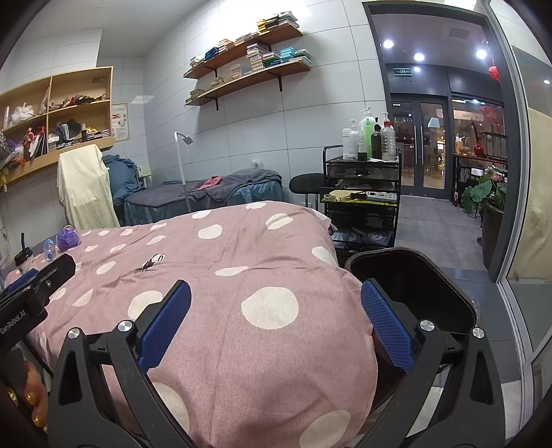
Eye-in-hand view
closer: the point at <350, 91> or the black bin at <411, 276>	black bin at <411, 276>
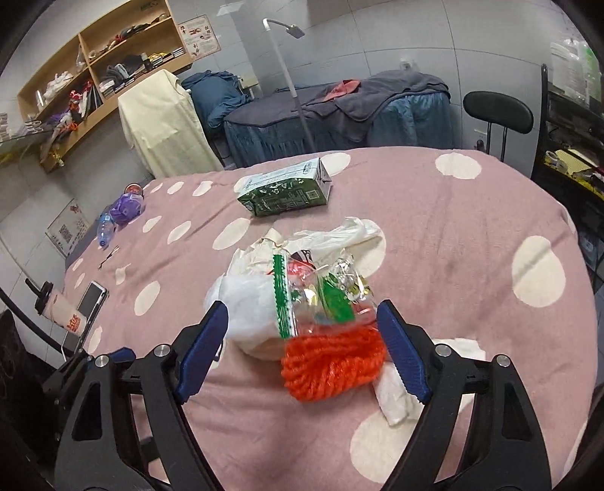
closer: the point at <466, 232> or the green carton at <287, 193>	point at <466, 232>
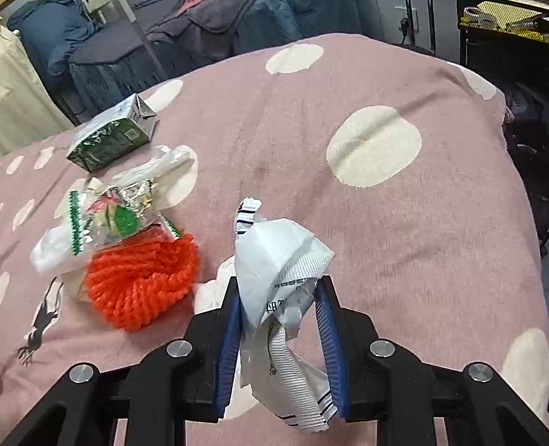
closer: the crumpled white wrapper at <280, 266> or the green drink carton at <109, 136>	crumpled white wrapper
